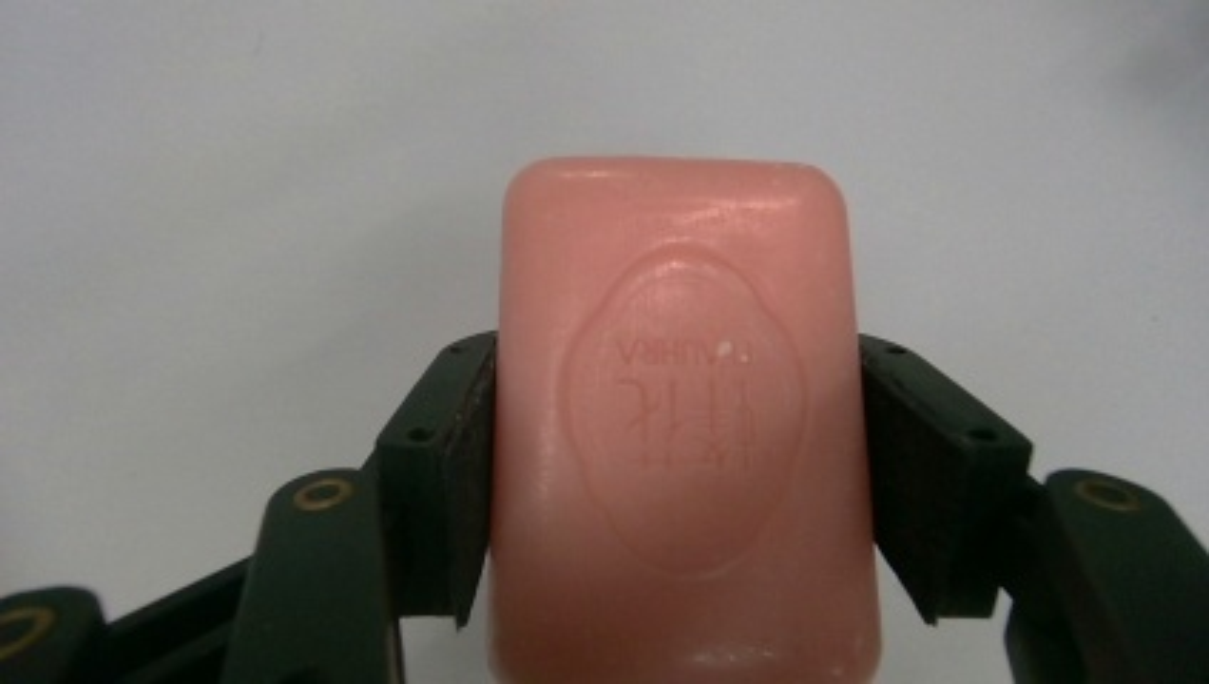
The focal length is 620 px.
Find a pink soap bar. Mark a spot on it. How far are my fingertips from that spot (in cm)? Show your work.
Where the fingertips would meet: pixel (657, 383), depth ≈ 11.4 cm
Pink soap bar: pixel (682, 531), depth ≈ 7.6 cm
Forward = object depth − fingertip depth = 7.6 − 11.4 = -3.8 cm
Right of the fingertips ≈ 0.0 cm
Down from the fingertips ≈ 1.6 cm
Straight-line distance = √(forward² + right² + down²) = √((-3.8)² + 0.0² + 1.6²) = 4.1 cm
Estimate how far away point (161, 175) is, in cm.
15.8
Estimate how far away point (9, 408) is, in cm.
14.0
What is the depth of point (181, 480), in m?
0.14
